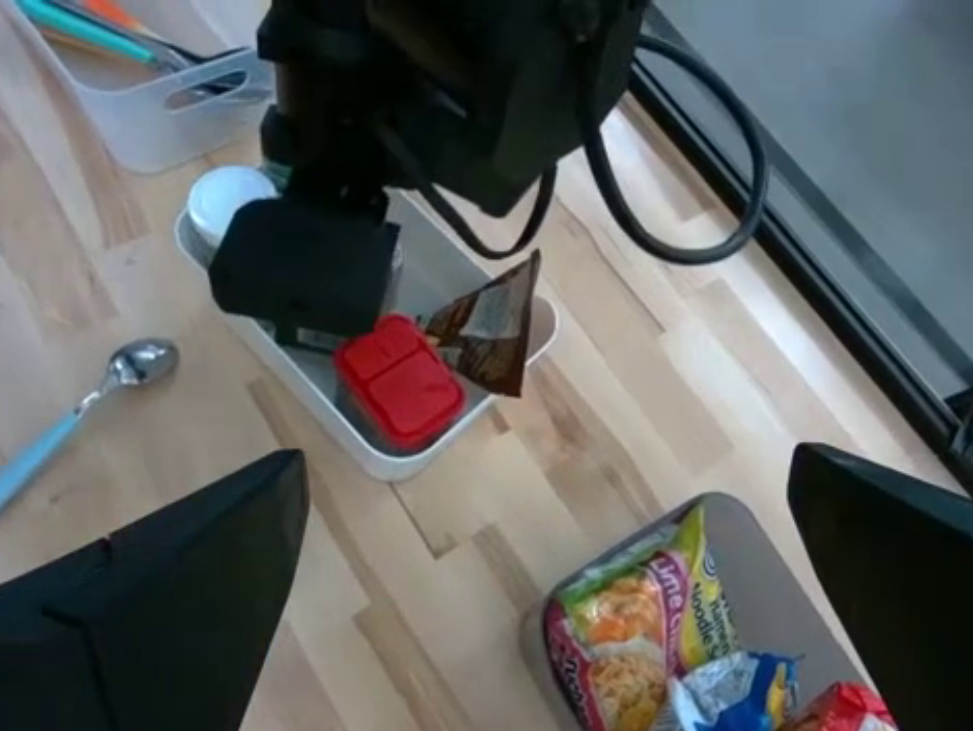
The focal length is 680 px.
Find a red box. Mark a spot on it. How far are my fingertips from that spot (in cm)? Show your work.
Where the fingertips would meet: at (567, 485), depth ≈ 10.9 cm
Red box: at (403, 385), depth ≈ 34.8 cm
Ahead = object depth - fingertip depth = 34.8 - 10.9 = 23.9 cm
Right of the fingertips ≈ -6.1 cm
Down from the fingertips ≈ -1.1 cm
Distance = sqrt(ahead^2 + right^2 + down^2) = sqrt(23.9^2 + (-6.1)^2 + (-1.1)^2) = 24.7 cm
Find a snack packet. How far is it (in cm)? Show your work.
Position in the image: (637, 621)
Opposite edges: (565, 689), (721, 594)
Size in the image = sqrt((721 - 565)^2 + (689 - 594)^2) = 183 px
Physical size ≈ 9.4 cm
Depth = focal length * physical size / size in the image = 680 * 9.4 / 183 = 34.9 cm
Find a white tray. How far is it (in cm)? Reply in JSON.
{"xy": [438, 277], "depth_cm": 46.1}
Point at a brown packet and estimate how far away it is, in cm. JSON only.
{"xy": [476, 329], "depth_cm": 40.1}
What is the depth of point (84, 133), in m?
0.467
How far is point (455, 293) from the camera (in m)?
0.457
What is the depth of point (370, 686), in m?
0.367
